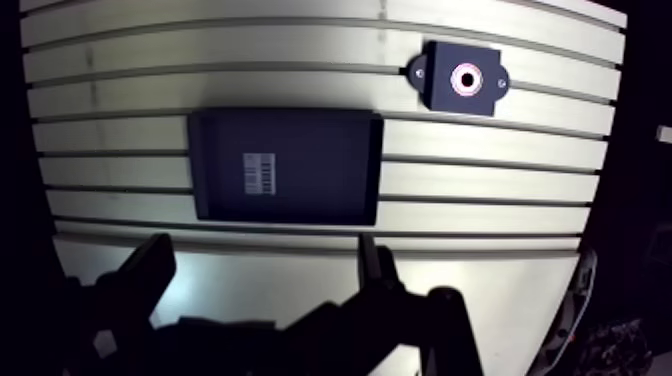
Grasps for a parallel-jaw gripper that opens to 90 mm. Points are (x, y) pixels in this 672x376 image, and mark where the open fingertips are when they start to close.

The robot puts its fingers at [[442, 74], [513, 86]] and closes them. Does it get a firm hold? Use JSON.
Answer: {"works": false, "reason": "finger_hits_object"}

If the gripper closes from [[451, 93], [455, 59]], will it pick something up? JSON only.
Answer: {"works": false, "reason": "too_narrow"}

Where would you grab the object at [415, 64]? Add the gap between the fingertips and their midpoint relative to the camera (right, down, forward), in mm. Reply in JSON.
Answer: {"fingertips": [[447, 115], [454, 36]], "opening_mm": 90, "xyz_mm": [130, -133, 388]}

